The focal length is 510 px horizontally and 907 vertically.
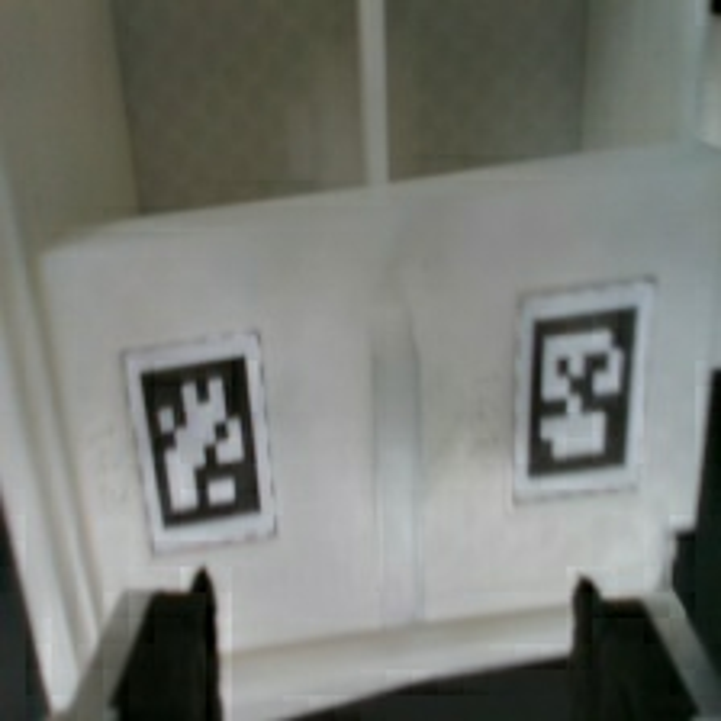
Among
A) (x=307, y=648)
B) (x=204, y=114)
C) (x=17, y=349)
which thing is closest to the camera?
(x=17, y=349)

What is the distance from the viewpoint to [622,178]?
92 millimetres

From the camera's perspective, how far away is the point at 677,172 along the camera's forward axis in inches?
3.62

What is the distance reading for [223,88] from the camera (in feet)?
0.449

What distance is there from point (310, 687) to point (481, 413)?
50 millimetres

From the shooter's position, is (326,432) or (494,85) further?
(494,85)

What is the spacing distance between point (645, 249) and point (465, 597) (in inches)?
2.09

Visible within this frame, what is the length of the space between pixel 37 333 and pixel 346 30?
84 millimetres

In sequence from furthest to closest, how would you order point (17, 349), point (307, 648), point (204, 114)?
point (204, 114)
point (307, 648)
point (17, 349)

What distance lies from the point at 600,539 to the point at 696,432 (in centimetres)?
2.2

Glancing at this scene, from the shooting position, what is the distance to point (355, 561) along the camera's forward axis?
0.107 metres

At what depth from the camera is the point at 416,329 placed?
0.316 ft

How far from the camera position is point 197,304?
9.3 centimetres

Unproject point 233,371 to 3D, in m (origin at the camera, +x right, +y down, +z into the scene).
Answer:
(-0.025, 0.002, 0.096)

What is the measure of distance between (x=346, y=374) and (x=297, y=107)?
0.060 m

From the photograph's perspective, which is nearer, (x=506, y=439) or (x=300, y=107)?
(x=506, y=439)

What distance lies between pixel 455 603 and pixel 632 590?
39mm

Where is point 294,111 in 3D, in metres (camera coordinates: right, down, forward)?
(-0.019, -0.038, 0.139)

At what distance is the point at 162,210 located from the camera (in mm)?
143

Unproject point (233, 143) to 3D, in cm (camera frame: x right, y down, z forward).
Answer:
(-3.6, -3.3, 14.0)

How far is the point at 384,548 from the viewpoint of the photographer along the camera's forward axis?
0.086 m

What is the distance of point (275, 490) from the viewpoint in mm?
102
